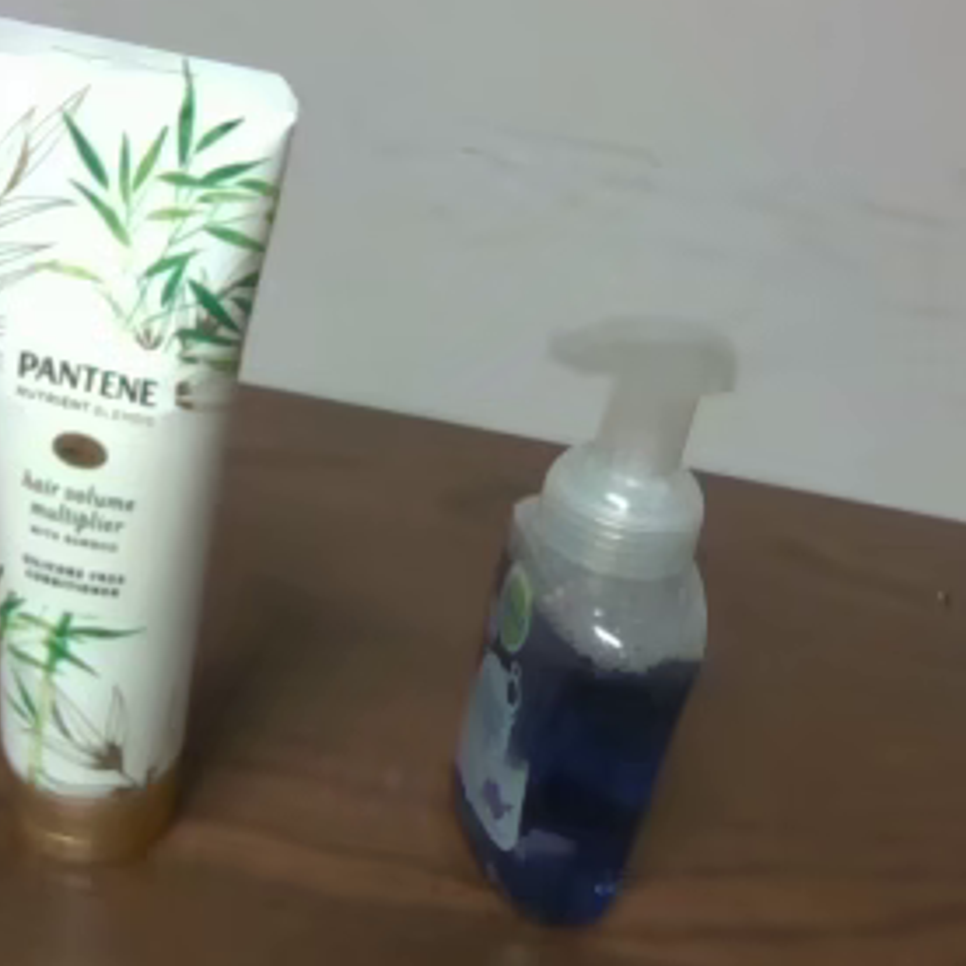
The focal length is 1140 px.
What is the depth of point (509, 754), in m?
0.316
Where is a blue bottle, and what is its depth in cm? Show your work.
Location: (593, 645)
Endpoints: (497, 595), (702, 643)
Size in the image = √((702 − 497)² + (643 − 595)²) = 211 px
Physical size ≈ 5.6 cm
Distance = focal length × physical size ÷ size in the image = 1140 × 5.6 ÷ 211 = 30.3 cm
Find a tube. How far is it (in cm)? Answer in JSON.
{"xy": [120, 138], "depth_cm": 23.8}
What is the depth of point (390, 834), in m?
0.349
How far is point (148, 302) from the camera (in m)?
0.246
